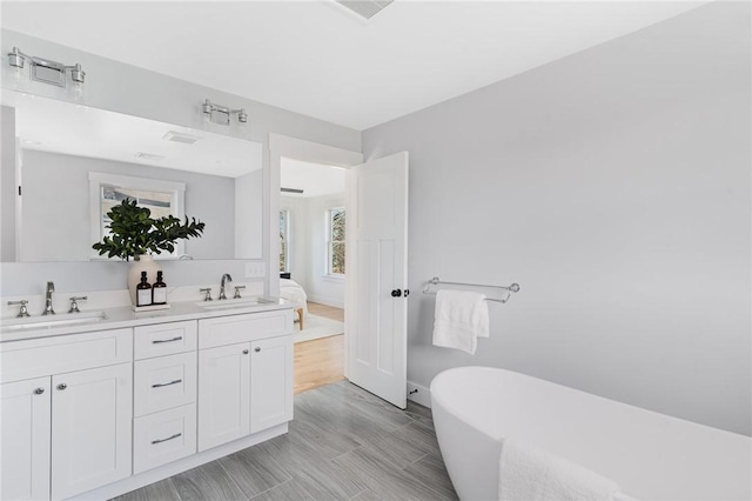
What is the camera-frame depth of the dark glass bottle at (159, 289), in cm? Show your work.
Edge pixels: (160, 270), (159, 304)
Real size across the line of sight ≈ 21.0 cm
Size in the image = √((160 − 159)² + (304 − 270)²) = 34 px
Focal length ≈ 360 px
Distance from the camera = focal length × real size / size in the image = 360 × 21.0 / 34 = 222.4 cm
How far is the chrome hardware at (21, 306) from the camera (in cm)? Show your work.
Edge pixels: (7, 304), (27, 304)
Real size across the line of sight ≈ 11.0 cm
Size in the image = 27 − 7 = 20 px
Distance from the camera = focal length × real size / size in the image = 360 × 11.0 / 20 = 198.0 cm
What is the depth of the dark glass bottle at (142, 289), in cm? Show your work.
Edge pixels: (144, 271), (143, 306)
Real size across the line of sight ≈ 21.0 cm
Size in the image = √((144 − 143)² + (306 − 271)²) = 35 px
Distance from the camera = focal length × real size / size in the image = 360 × 21.0 / 35 = 216.0 cm
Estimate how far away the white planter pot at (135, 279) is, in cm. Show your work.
Edge pixels: (160, 266), (130, 301)
Real size across the line of sight ≈ 28.1 cm
Size in the image = √((160 − 130)² + (301 − 266)²) = 46 px
Distance from the camera = focal length × real size / size in the image = 360 × 28.1 / 46 = 219.9 cm
